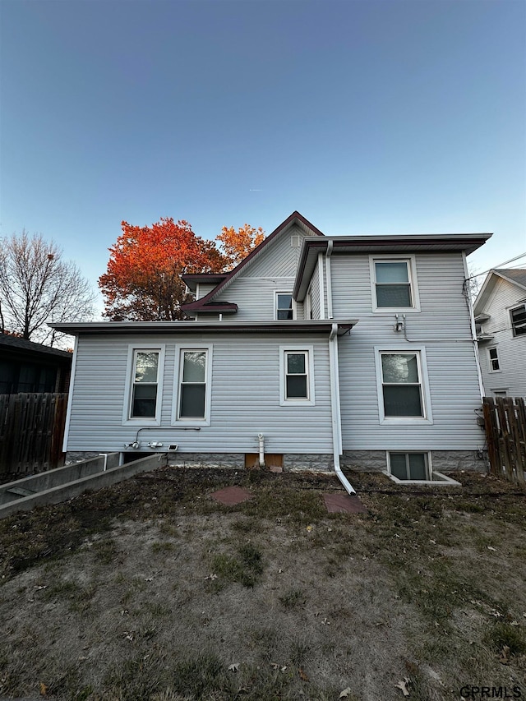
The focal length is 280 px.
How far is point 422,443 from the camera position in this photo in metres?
6.45

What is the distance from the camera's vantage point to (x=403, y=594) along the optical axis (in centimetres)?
240

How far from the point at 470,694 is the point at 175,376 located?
6040 millimetres

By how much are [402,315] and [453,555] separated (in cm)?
518

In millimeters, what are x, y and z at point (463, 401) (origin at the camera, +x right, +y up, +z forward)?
(4731, -1200, 6574)

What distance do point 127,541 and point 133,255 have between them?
800 inches

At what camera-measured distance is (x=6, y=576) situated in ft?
8.45

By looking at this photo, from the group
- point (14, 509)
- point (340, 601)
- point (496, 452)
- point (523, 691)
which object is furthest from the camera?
point (496, 452)

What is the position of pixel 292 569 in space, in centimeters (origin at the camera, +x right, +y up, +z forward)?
(29, -217, 276)

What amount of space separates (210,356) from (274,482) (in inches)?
121

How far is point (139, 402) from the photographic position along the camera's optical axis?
21.5 feet

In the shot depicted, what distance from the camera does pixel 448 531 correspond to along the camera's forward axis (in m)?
3.56

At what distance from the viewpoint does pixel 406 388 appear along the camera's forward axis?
22.2 feet

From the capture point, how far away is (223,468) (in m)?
6.18

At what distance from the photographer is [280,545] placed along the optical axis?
321 centimetres

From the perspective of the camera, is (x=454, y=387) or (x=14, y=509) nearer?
(x=14, y=509)

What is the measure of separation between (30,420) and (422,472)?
9293mm

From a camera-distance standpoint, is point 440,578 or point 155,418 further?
point 155,418

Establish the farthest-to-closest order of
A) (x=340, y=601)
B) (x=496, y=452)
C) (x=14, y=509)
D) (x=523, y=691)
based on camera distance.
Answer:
(x=496, y=452), (x=14, y=509), (x=340, y=601), (x=523, y=691)

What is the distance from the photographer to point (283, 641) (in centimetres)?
193

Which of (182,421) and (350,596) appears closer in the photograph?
(350,596)

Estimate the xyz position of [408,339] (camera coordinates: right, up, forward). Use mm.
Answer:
(3580, 264, 6891)

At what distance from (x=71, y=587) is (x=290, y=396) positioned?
4.75m
